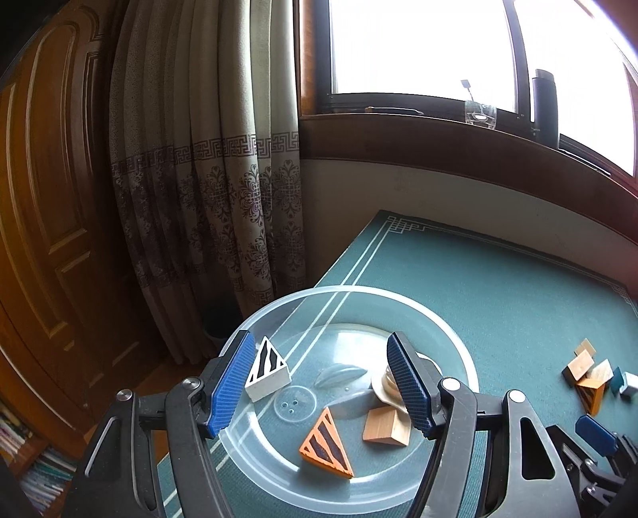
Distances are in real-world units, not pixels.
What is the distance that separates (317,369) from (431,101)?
1.943 ft

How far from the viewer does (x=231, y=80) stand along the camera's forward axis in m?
0.399

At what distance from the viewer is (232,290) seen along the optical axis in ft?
2.464

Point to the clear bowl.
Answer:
[451, 339]

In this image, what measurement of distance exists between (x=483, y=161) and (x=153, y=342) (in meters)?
1.329

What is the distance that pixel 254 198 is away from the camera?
528 millimetres

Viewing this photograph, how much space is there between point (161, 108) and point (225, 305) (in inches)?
28.35

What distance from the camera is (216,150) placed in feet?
1.653

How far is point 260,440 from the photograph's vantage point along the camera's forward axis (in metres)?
0.161

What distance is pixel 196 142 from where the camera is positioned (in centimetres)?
51.0

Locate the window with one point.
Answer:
(419, 48)

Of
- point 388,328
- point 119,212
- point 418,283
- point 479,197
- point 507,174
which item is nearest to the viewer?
point 388,328

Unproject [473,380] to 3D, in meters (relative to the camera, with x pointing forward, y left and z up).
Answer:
(0.162, -0.131, -0.095)

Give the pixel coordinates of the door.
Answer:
(36,239)

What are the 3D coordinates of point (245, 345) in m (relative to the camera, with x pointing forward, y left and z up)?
(0.104, 0.034, -0.035)

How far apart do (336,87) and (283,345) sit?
639 mm

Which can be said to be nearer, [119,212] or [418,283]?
[418,283]

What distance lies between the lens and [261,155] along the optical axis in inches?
20.35

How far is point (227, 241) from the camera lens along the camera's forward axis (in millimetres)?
629
